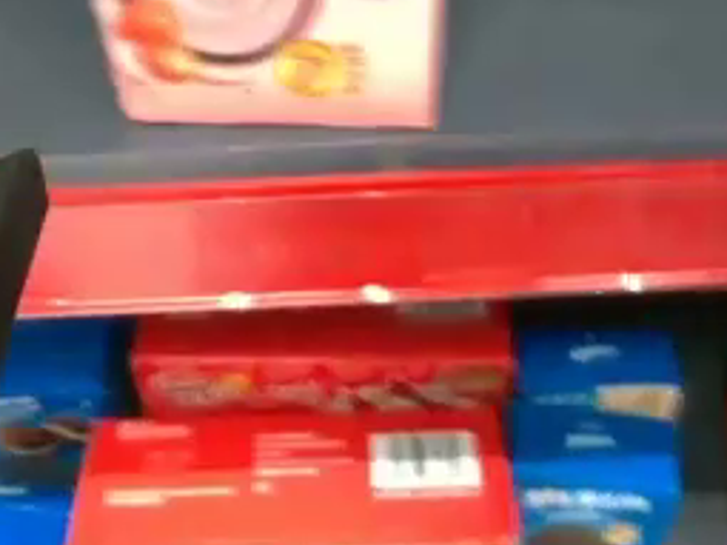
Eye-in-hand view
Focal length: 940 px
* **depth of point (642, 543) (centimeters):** 54.9
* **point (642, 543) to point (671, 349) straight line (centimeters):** 11.5
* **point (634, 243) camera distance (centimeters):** 26.6
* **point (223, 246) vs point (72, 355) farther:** point (72, 355)
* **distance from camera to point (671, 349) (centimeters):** 53.8
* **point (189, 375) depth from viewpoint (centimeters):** 50.9
